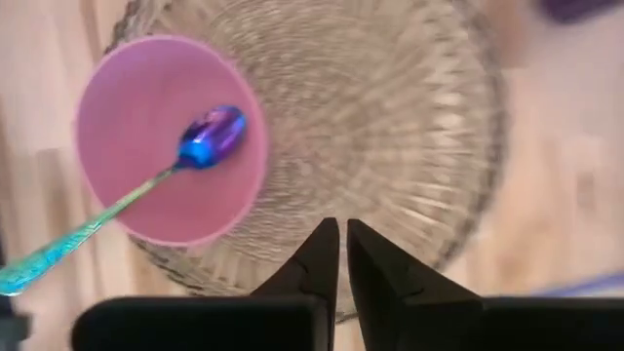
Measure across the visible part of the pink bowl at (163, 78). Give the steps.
Actual span ≈ 15.3 cm
Edge pixels: (125, 46), (219, 235)
Span in pixels = √((219 − 125)² + (235 − 46)²) = 211 px
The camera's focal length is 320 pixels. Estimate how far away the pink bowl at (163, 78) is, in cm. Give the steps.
Depth = focal length × actual span / span in pixels = 320 × 15.3 / 211 = 23.2 cm
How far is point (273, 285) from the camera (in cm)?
6.2
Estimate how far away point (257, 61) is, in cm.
27.8
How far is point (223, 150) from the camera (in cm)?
26.7
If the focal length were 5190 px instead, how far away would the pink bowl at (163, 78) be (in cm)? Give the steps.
Depth = focal length × actual span / span in pixels = 5190 × 15.3 / 211 = 376.3 cm
